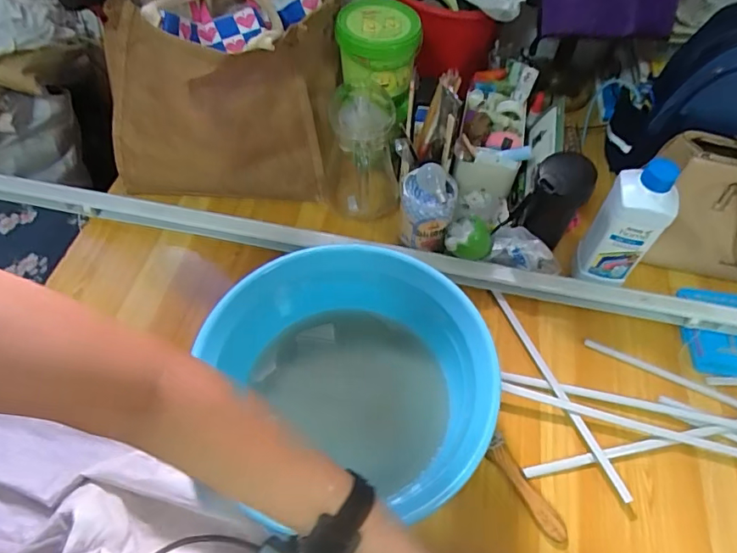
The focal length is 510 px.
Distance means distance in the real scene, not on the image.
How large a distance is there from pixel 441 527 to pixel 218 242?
0.529m

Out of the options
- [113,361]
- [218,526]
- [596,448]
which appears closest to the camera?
[113,361]

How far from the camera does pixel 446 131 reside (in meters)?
0.749

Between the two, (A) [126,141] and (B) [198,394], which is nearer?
(B) [198,394]

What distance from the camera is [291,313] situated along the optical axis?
721mm

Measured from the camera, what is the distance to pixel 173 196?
868 millimetres

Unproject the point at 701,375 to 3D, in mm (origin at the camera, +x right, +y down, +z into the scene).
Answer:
(494, 146, 726)

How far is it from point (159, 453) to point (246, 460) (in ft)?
0.197

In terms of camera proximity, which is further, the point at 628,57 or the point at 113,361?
the point at 628,57

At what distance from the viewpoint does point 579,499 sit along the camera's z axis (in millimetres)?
634

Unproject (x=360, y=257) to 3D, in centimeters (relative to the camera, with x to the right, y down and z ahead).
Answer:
(-0.9, -2.6, 67.8)

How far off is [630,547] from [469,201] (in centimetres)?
52.3

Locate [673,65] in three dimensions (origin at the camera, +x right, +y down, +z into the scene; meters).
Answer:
(0.484, -0.334, 0.778)

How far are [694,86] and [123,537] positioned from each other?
94.5 centimetres

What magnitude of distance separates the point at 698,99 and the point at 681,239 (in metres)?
0.212

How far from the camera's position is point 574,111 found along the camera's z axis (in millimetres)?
1041

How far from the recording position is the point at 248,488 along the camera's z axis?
375 mm

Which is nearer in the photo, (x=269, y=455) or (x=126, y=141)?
(x=269, y=455)

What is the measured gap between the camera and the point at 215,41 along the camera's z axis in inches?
29.06

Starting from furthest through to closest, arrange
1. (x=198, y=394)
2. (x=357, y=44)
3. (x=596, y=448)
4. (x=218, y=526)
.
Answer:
(x=357, y=44) → (x=596, y=448) → (x=218, y=526) → (x=198, y=394)

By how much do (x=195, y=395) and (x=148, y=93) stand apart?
21.11 inches

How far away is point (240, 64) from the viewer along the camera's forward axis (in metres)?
0.723

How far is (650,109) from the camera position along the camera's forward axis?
32.73 inches
